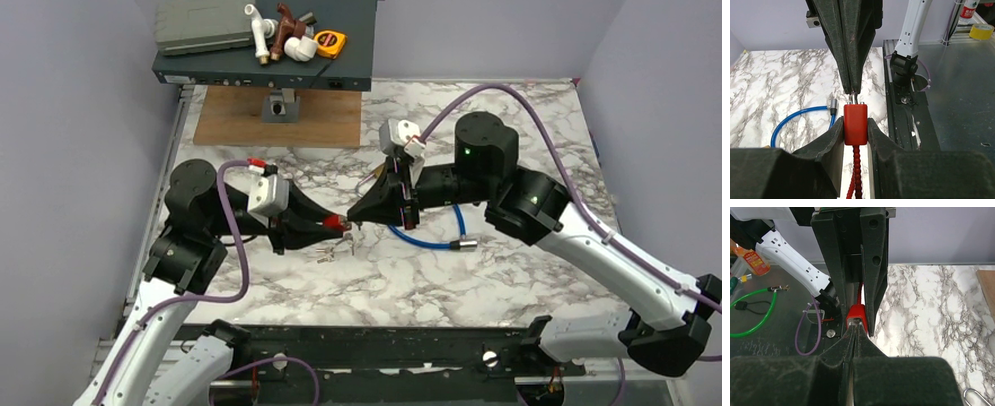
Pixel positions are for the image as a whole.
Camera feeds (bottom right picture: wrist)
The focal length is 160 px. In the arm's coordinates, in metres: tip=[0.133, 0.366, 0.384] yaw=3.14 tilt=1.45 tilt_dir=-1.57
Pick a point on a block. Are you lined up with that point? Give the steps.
Block: pixel (856, 315)
Spot straight below the gripper: (867, 386)
Gap right in the picture ≈ -0.002 m
Gap up in the picture ≈ 0.016 m
Picture right, in the arm's axes = (cos(yaw), sin(yaw)) = (cos(3.14), sin(3.14)) = (-1.000, 0.002)
Picture up, in the arm's axes = (-sin(yaw), cos(yaw)) = (-0.002, -1.000)
Move = gap right × picture right + gap up × picture up = -0.002 × (-1.000, 0.002) + 0.016 × (-0.002, -1.000) = (0.002, -0.016) m
Target = tip + move = (0.133, 0.366) + (0.002, -0.016) = (0.135, 0.350) m
Length of the move = √(0.002² + (-0.016)²) = 0.016 m
Lined up (within 0.02 m)? 0.016 < 0.02, so yes
